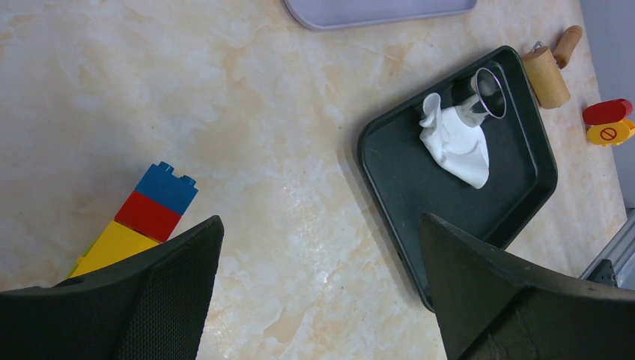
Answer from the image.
### Tell me whether the jaws would still fall short of the black tray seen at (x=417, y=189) once pushed 9 cm along their axis.
(A) No (B) Yes
B

### Could you tell me how far to the left or right the black tray is from the fingers?
(A) left 11.4 cm (B) right 11.4 cm
B

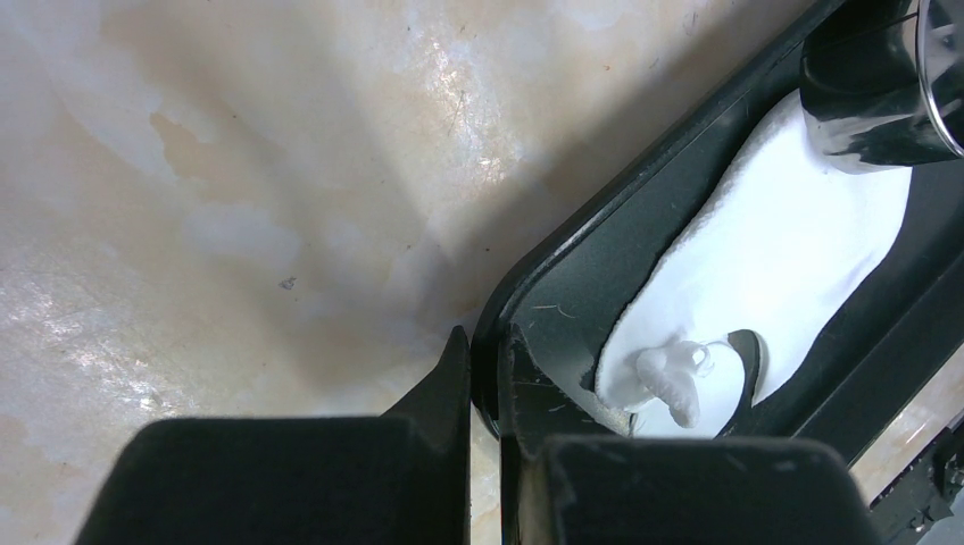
### Tell me whether the jaws would still fall short of the black tray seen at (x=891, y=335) once pushed 4 cm along their axis.
(A) No (B) Yes
B

### Could you tell me how far to the left or right the black tray is from the fingers?
(A) right 23.4 cm (B) left 23.4 cm
A

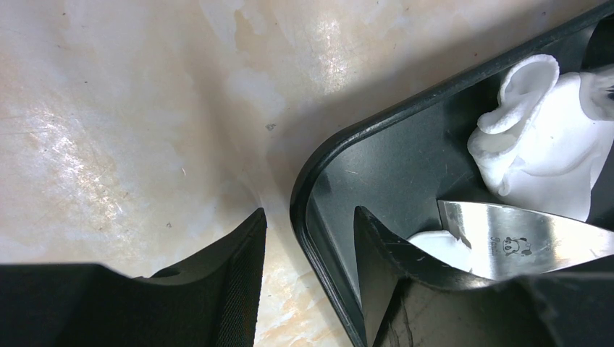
### Tell me whether the jaws would still fall short of the black tray seen at (x=393, y=163) once pushed 1 cm along their axis.
(A) Yes (B) No
A

### Could you tell me how far to the left or right the black tray seen at (x=393, y=163) is from the fingers?
(A) left 4.3 cm (B) right 4.3 cm
B

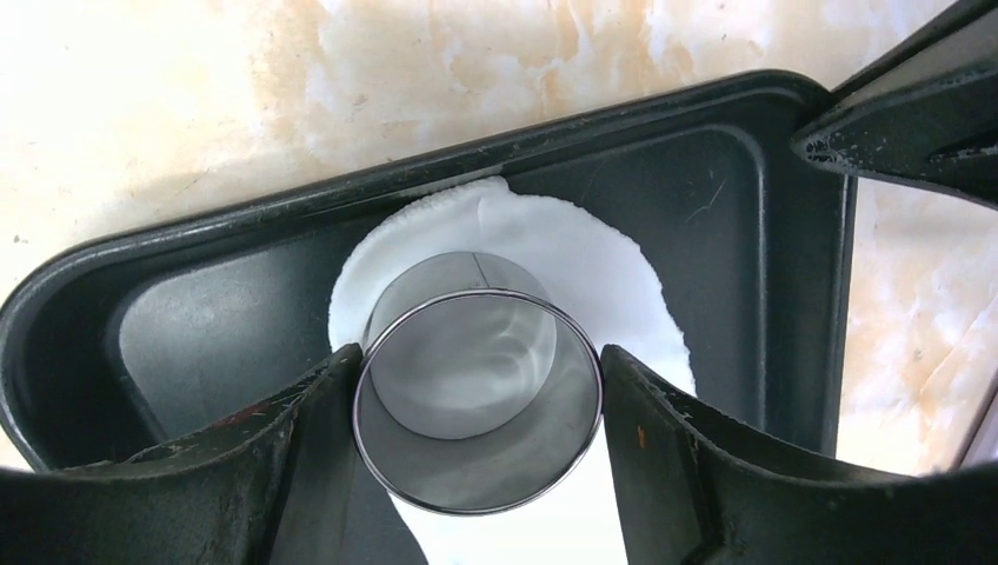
### Tell me whether the jaws would still fall short of the white dough once pushed 2 cm along their axis.
(A) No (B) Yes
B

### Could you tell me how far to the left or right the white dough is from the fingers?
(A) left 3.3 cm (B) right 3.3 cm
B

